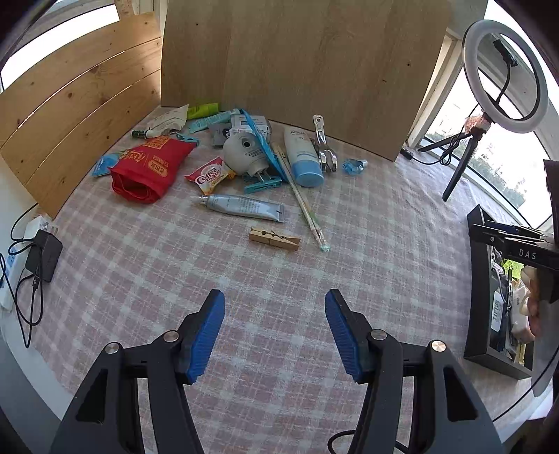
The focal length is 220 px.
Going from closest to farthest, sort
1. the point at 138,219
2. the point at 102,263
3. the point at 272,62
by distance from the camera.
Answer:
the point at 102,263 → the point at 138,219 → the point at 272,62

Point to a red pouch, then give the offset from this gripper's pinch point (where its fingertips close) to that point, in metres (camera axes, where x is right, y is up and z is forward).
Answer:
(150, 168), offset (-0.169, 0.127, 0.112)

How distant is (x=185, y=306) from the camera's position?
200 mm

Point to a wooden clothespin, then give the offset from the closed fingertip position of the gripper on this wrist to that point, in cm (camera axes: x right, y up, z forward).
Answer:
[274, 238], offset (-0.1, 3.3, 10.9)

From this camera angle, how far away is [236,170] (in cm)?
27.1

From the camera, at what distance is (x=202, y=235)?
243 millimetres

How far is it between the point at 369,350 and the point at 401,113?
1.337ft

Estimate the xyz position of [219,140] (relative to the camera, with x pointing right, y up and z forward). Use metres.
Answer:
(-0.094, 0.158, 0.320)

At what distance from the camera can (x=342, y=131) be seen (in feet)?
1.194

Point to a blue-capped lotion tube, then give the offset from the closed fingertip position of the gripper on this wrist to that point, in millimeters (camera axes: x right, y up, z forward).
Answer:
(302, 154), offset (39, 155, 165)

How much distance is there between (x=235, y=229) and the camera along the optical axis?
0.252 meters

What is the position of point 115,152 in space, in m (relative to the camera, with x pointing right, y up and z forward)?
(-0.307, 0.162, 0.301)

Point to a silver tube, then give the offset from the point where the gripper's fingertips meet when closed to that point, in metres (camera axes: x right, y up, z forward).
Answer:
(241,207), offset (-0.042, 0.071, 0.129)

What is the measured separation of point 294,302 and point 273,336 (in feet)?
0.137

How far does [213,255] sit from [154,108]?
16.46 inches

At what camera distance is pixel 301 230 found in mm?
263

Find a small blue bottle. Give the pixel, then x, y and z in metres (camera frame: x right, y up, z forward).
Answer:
(354,165), at (0.127, 0.117, 0.321)

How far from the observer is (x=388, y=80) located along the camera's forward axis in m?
0.265

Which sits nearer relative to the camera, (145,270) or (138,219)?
(145,270)

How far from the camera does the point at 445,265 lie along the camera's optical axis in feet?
0.875

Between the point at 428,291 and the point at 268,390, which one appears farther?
the point at 428,291

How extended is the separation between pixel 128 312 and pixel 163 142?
0.230 metres
